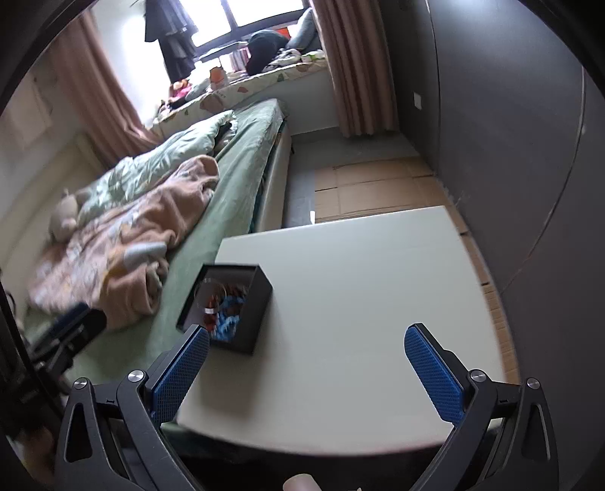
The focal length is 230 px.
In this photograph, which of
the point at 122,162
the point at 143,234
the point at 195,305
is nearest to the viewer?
the point at 195,305

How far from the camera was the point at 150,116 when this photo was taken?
1478 millimetres

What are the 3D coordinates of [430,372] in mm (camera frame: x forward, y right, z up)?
(78, 51, -47)

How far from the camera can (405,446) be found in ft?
0.570

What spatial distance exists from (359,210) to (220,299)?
0.876 meters

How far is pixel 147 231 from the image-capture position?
0.471m

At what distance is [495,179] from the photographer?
0.541 m

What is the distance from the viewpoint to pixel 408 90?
3.377ft

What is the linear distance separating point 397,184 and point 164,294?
1141mm

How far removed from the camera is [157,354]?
1.078 ft

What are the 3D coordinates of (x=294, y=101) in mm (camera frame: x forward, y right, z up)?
(1393, -84, 1144)

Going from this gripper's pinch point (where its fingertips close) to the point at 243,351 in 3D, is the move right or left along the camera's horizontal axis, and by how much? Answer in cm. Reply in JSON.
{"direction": "left", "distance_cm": 8.3}

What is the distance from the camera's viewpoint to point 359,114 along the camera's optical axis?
1.335m

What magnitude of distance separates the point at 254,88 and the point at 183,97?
3.195 ft

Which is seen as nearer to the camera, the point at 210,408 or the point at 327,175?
the point at 210,408

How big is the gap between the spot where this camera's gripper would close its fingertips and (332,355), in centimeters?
16.8

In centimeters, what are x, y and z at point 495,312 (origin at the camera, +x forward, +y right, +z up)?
(59.2, 65.2, -18.1)

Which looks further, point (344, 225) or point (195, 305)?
point (344, 225)

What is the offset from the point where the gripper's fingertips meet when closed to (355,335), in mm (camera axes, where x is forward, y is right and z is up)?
(152, 62, -60)

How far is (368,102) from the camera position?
123.8cm

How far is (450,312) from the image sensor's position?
0.256 metres

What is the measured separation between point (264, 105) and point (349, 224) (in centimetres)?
123.6

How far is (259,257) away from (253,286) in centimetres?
11.2

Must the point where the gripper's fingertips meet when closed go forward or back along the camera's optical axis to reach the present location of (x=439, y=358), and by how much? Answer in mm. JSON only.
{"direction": "back", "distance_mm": 54}

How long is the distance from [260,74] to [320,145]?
719 millimetres

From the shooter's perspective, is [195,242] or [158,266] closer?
[158,266]

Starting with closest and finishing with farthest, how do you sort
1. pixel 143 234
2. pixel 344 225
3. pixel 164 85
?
pixel 344 225 < pixel 143 234 < pixel 164 85
